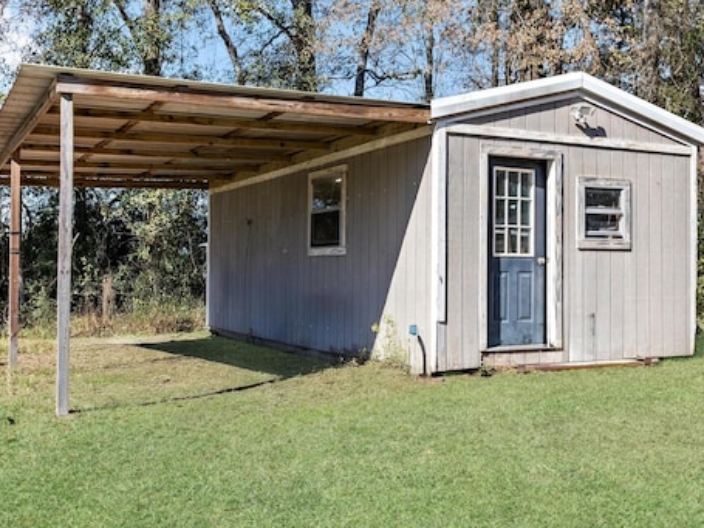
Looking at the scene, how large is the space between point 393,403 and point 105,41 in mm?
10134

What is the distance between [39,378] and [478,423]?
400 cm

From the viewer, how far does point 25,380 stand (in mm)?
6936

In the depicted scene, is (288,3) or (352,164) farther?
(288,3)

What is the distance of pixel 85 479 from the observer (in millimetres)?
3921

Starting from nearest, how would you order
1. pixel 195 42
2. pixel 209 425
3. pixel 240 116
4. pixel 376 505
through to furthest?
pixel 376 505, pixel 209 425, pixel 240 116, pixel 195 42

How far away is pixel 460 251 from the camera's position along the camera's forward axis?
691 cm

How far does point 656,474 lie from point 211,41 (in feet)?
44.6

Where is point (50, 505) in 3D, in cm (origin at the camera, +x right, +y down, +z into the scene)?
(-131, 105, 355)

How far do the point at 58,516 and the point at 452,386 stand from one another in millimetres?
3536

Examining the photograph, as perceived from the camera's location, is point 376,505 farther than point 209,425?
No

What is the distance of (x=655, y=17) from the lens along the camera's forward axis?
15.1 meters

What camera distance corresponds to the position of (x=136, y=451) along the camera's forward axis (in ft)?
14.5

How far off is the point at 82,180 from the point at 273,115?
16.8 feet

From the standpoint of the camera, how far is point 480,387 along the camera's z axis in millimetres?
6243

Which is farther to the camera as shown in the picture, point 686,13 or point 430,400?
point 686,13

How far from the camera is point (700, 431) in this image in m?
4.87

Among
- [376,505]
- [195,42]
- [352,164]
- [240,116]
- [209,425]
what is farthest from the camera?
[195,42]

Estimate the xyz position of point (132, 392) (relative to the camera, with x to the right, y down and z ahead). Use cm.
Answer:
(-169, 99, 631)

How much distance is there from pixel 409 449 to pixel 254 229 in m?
6.36

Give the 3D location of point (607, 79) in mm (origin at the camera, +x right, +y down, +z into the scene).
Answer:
(4769, -3437, 15519)

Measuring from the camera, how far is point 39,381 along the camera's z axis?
22.5ft

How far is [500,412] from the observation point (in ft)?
17.5
